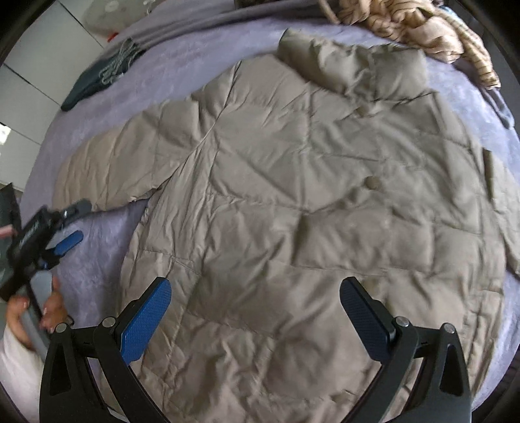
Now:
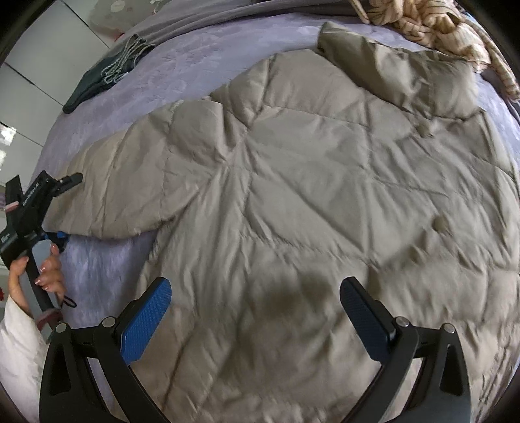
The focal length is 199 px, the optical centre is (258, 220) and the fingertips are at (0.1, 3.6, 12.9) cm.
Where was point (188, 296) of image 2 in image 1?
[169, 242]
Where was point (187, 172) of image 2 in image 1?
[171, 153]
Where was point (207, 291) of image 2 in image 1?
[181, 235]
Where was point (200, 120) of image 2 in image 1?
[181, 115]
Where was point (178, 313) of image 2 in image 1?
[160, 257]
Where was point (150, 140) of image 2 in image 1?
[144, 131]
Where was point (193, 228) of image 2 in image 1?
[174, 192]
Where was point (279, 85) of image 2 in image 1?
[240, 86]
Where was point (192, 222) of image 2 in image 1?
[173, 187]
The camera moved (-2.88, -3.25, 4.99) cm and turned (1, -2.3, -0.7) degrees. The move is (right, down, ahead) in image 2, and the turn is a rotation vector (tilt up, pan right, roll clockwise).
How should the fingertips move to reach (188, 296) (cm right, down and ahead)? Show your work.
Same point in image 1: (169, 242)
Lens distortion: too large to triangulate
Depth: about 14.1 cm
Right of the camera: about -5.4 cm
Down from the camera: about 6.0 cm
Offset = (right, down, depth) - fingertips = (-5.4, 6.0, 14.1) - (0.1, 3.6, 12.9) = (-5.5, 2.4, 1.2) cm
Between the fingers? no
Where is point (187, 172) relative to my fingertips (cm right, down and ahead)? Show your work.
Same point in image 1: (171, 153)
Lens distortion: too large to triangulate
Depth: about 15.2 cm
Right of the camera: about -5.8 cm
Down from the camera: about -3.9 cm
Offset = (right, down, depth) - fingertips = (-5.8, -3.9, 15.2) - (0.1, 3.6, 12.9) = (-5.9, -7.5, 2.3) cm
Between the fingers? no
